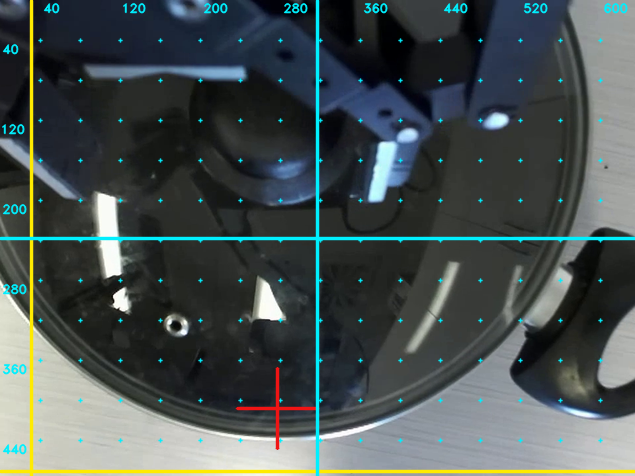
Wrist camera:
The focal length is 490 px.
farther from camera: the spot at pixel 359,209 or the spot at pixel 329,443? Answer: The spot at pixel 329,443.
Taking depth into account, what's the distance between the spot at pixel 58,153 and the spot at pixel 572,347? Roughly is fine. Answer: 214 millimeters.
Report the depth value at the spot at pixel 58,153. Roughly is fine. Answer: 138 millimeters.
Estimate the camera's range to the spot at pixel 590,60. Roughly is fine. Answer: 306 millimeters.
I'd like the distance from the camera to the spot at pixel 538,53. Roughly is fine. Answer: 88 millimeters.
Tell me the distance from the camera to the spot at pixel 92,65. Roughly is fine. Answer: 98 millimeters.
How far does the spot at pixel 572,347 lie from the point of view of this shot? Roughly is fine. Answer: 214 millimeters.
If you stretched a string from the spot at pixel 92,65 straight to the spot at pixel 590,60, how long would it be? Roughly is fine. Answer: 311 millimeters.
